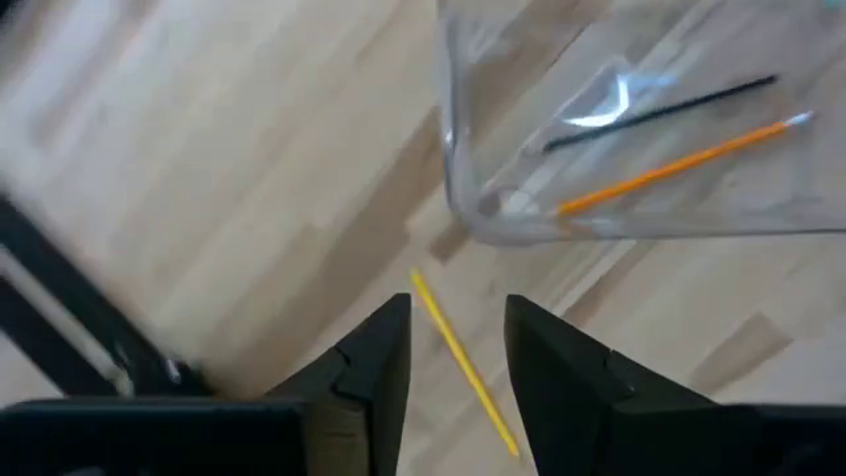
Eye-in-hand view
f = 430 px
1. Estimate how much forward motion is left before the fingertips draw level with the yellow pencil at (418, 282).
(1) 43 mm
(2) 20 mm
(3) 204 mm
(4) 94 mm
3
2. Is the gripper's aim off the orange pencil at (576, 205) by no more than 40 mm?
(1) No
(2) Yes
1
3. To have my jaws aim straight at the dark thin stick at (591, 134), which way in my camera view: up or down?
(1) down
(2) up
2
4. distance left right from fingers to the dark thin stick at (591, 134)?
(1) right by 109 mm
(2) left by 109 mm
1
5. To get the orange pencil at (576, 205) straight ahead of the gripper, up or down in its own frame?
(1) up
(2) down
2
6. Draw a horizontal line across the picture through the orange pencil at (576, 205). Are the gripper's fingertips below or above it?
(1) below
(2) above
1
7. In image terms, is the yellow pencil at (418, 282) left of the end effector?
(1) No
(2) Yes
2
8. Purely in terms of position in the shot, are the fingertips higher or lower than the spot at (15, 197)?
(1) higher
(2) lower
2
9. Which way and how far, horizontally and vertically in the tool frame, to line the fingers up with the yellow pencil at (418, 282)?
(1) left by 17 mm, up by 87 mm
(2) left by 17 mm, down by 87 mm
2
